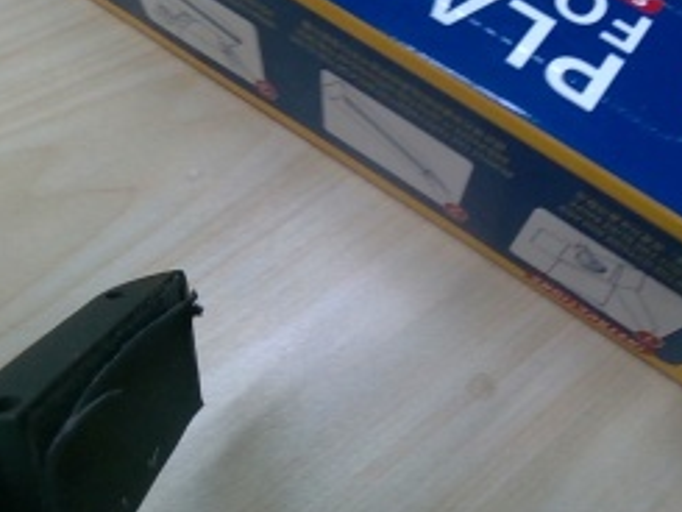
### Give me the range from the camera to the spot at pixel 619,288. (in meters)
0.119 m.

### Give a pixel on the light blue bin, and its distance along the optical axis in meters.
Not in view.

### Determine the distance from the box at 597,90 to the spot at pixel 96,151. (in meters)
0.115 m.

